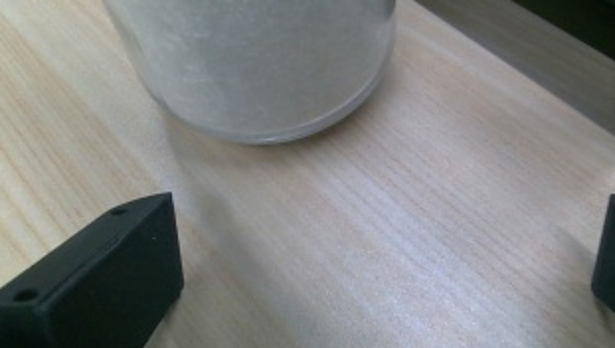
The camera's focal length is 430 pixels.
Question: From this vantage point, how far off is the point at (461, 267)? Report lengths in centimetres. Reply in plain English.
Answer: The range from the camera to the point at (461, 267) is 13.3 centimetres.

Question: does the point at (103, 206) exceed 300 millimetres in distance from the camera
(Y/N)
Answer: N

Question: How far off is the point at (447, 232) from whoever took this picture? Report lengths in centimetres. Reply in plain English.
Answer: The point at (447, 232) lies at roughly 13.9 centimetres from the camera.

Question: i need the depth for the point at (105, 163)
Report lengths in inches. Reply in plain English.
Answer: The point at (105, 163) appears at a camera distance of 6.3 inches.

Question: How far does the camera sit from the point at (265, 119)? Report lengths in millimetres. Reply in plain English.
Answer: From where the picture was taken, the point at (265, 119) is about 138 millimetres away.

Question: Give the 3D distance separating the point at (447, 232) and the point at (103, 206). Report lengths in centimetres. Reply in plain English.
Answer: distance from the point at (447, 232) to the point at (103, 206) is roughly 11.6 centimetres

